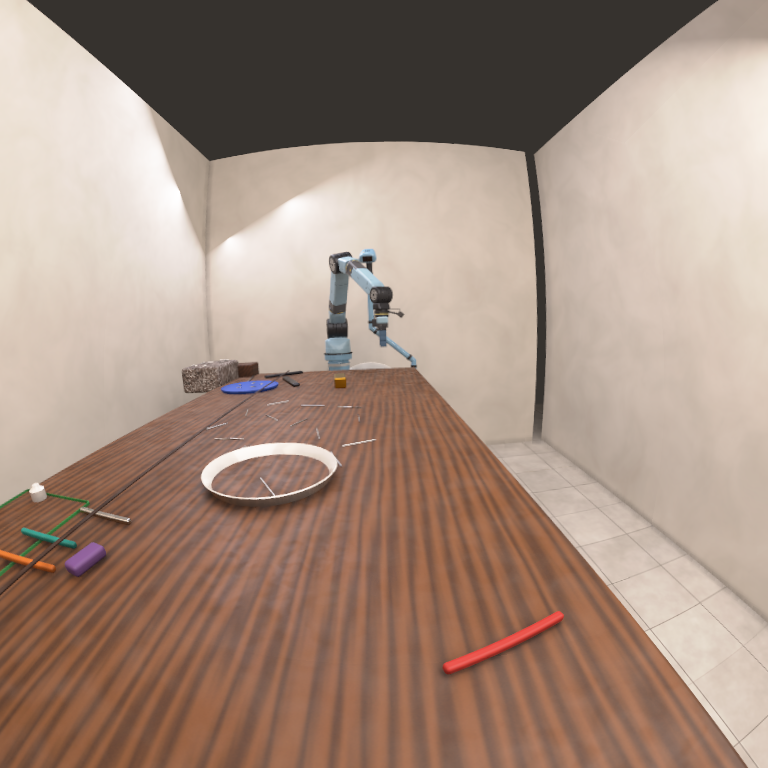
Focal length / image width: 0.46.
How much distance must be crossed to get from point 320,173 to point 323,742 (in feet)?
9.743

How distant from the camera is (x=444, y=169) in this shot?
2438mm

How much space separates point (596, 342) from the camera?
201.7 centimetres

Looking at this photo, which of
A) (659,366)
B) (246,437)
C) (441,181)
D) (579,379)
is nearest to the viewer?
(246,437)

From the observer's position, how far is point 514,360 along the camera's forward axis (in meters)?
2.737

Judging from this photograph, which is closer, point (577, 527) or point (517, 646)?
point (517, 646)

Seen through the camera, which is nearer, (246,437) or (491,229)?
(246,437)

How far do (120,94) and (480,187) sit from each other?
2.583 metres

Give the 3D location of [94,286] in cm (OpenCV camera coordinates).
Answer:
(-136.3, -45.9, 124.9)

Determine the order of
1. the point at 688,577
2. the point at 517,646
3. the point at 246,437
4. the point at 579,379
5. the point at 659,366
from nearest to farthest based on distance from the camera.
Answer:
the point at 517,646 → the point at 246,437 → the point at 688,577 → the point at 659,366 → the point at 579,379

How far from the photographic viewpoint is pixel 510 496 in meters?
0.526

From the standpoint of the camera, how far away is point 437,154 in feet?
7.911

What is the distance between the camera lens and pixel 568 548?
37.4cm

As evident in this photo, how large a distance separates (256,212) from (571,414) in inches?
111.89

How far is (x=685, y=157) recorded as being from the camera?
974 mm

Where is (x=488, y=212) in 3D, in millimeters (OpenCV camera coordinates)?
(824, -1353, 2514)

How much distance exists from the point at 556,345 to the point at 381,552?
2601 millimetres

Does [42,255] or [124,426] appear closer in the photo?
[42,255]

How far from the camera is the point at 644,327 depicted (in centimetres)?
153.5

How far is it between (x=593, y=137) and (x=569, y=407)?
1.915 meters

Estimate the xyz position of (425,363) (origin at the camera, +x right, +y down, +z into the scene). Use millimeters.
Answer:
(317, -157, 2713)

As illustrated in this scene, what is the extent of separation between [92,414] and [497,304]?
2.736m

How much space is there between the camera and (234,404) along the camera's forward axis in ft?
4.031
